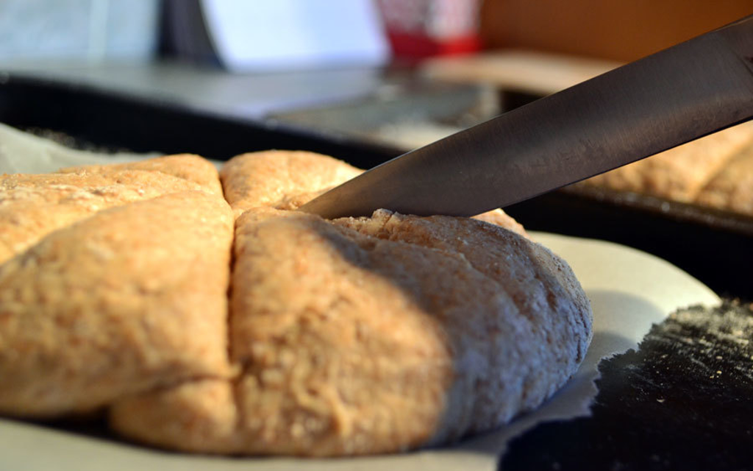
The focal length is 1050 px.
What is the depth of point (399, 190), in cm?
31.7
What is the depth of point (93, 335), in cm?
25.3
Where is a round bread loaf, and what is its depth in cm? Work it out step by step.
Pixel: (369, 328)
Opposite edges: (113, 404), (587, 302)
Span in the image = √((587 − 113)² + (404 − 302)²) = 485 px
True span ≈ 12.5 cm
Depth = focal length × true span / span in the image = 1050 × 12.5 / 485 = 27.1 cm
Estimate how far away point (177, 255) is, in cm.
27.0
